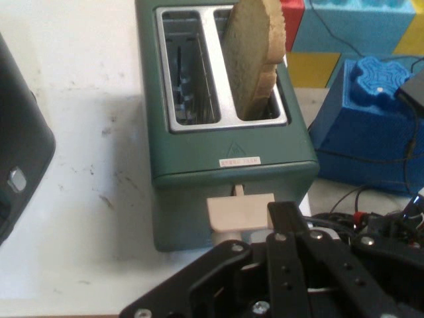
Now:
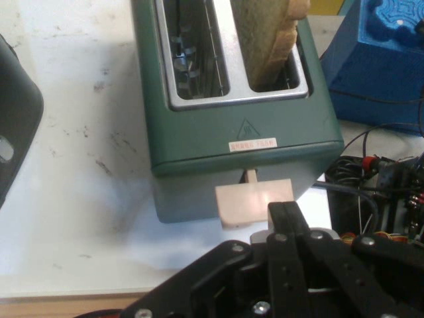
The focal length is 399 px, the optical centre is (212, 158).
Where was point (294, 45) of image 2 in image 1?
[275, 85]
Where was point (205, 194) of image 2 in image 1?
[199, 214]
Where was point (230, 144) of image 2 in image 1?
[220, 160]
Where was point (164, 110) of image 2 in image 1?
[165, 133]
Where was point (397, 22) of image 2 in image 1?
[377, 89]
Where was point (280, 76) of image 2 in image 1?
[265, 112]
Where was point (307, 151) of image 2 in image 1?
[287, 169]
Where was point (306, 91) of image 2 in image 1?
[285, 121]
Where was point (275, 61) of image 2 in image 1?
[260, 98]
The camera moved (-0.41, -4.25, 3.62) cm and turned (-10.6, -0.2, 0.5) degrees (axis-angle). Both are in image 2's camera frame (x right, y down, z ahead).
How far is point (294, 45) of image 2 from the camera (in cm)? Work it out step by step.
In image 1: (275, 85)
Lens distortion: small
Without the rotation = (275, 85) rotated by (10.6, 0.2, -0.5) degrees = (279, 4)
Disparity in y = 4 - 45 = -41 px
Pixels from centre = 4 - 158 = -154 px
Depth = (focal length × move down - pixels from centre × move ahead) / disparity = (399 × (-4.25) - (-154) × 3.62) / (-41) = (-1695.75 - (-557.48)) / (-41) = -1138.27 / (-41) = 27.8 cm
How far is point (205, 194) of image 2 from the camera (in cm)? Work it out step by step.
In image 1: (199, 214)
Lens distortion: small
Without the rotation = (199, 214) rotated by (10.6, 0.2, -0.5) degrees = (201, 140)
Disparity in y = 140 - 194 = -54 px
Pixels from centre = 140 - 158 = -18 px
Depth = (focal length × move down - pixels from centre × move ahead) / disparity = (399 × (-4.25) - (-18) × 3.62) / (-54) = (-1695.75 - (-65.16)) / (-54) = -1630.59 / (-54) = 30.2 cm
